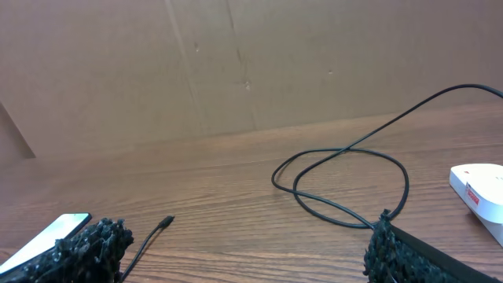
- Along the approach direction, how far is the white plug past the fingertips (inches)?
- approximately 6.5 inches
- Whether the white plug is to the gripper's right. Answer yes or no.
- yes
